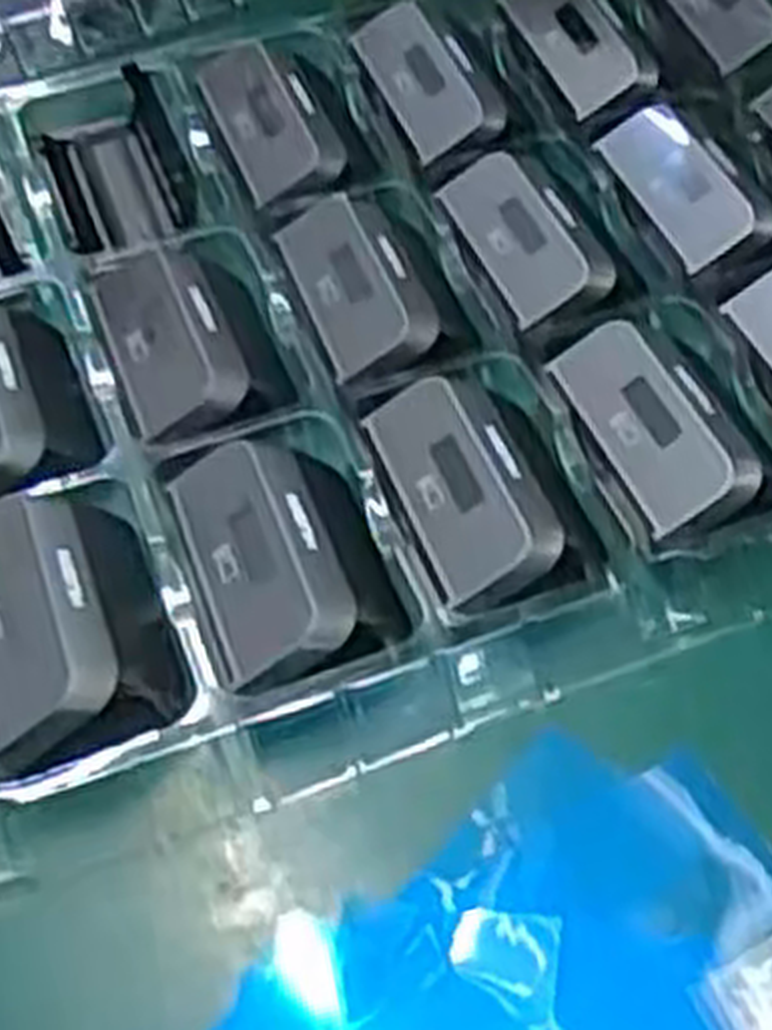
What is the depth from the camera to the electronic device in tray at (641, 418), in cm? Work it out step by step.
Opposite edges: (597, 326), (719, 520)
Real span across the line of sight ≈ 6.4 cm
Apparent span = √((719 − 597)² + (520 − 326)²) = 229 px
Focal length ≈ 1440 px
Distance from the camera = focal length × real span ÷ apparent span = 1440 × 6.4 ÷ 229 = 40.2 cm
